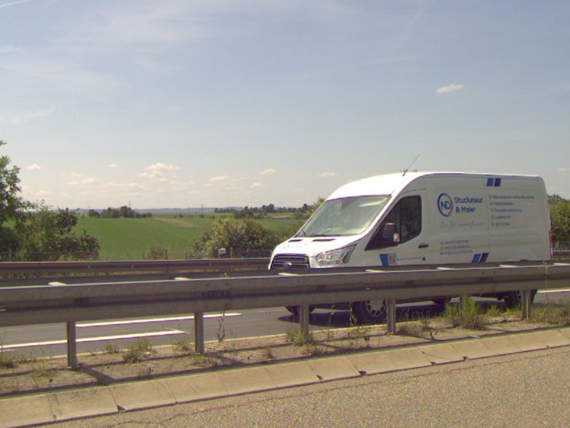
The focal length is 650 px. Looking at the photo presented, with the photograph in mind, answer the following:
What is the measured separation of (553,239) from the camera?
13.4m

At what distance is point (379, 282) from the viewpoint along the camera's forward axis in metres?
7.53

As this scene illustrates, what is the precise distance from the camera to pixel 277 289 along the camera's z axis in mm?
6623

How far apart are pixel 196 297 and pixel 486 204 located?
7.62 metres

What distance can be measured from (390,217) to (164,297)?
5711mm

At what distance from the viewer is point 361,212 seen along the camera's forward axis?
1296 cm

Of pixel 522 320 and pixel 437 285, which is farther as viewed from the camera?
pixel 522 320

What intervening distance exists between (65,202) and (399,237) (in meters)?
41.4

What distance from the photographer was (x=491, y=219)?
12241 mm

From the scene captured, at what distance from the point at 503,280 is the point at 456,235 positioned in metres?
2.78

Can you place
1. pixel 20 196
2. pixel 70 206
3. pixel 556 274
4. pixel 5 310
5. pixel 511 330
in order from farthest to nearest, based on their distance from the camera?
pixel 70 206
pixel 20 196
pixel 556 274
pixel 511 330
pixel 5 310

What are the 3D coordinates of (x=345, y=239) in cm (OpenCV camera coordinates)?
(94, 39, 1064)

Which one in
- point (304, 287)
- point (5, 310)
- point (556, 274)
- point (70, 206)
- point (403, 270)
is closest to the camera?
point (5, 310)

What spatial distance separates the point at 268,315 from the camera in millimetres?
10659

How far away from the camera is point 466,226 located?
11837 mm

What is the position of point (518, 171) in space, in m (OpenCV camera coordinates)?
(4.38, -0.78, 13.00)

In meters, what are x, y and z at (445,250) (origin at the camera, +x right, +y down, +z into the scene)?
(2.69, 0.59, 11.49)

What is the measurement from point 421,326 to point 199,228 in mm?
45585

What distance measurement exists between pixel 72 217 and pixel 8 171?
14.6 meters

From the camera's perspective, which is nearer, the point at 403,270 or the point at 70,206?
the point at 403,270

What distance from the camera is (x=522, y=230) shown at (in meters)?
12.8

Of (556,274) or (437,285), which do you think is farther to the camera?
(556,274)

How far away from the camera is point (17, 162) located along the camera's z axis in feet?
112
